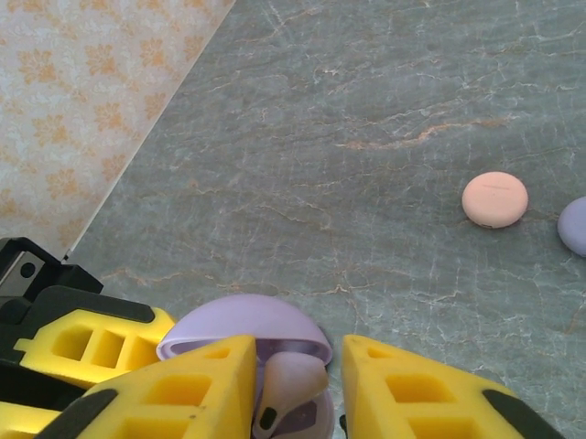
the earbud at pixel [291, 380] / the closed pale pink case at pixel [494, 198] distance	27.4 cm.
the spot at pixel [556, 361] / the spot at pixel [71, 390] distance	29.7 cm.
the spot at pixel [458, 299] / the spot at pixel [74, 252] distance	57.4 cm.
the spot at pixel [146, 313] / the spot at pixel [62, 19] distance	62.3 cm.
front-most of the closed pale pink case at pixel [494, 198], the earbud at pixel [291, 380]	The earbud.
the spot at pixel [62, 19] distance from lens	54.4 cm.
